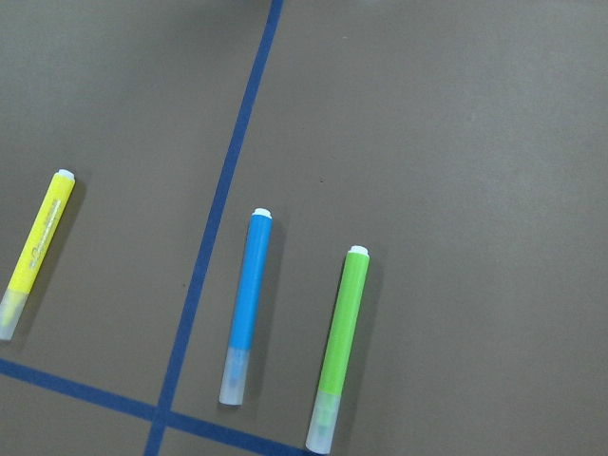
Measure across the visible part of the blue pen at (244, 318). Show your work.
True span ≈ 13.5 cm
Edge pixels: (230, 403), (263, 208)
Span in pixels = √((263 − 230)² + (403 − 208)²) = 198 px
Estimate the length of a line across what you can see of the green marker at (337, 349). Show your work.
True span ≈ 1.5 cm
Edge pixels: (327, 347), (349, 352)
Span in pixels = √((349 − 327)² + (352 − 347)²) = 23 px
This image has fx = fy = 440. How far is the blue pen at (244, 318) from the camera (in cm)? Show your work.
Distance = focal length × true span / span in pixels = 440 × 13.5 / 198 = 30.0 cm
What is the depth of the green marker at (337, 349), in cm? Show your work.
Distance = focal length × true span / span in pixels = 440 × 1.5 / 23 = 28.7 cm
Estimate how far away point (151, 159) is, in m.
0.354
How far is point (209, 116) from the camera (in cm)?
35.8
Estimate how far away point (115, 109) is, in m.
0.371
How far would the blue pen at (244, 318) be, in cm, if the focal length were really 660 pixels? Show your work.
Distance = focal length × true span / span in pixels = 660 × 13.5 / 198 = 45.0 cm
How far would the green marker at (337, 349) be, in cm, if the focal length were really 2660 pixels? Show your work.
Distance = focal length × true span / span in pixels = 2660 × 1.5 / 23 = 173.5 cm
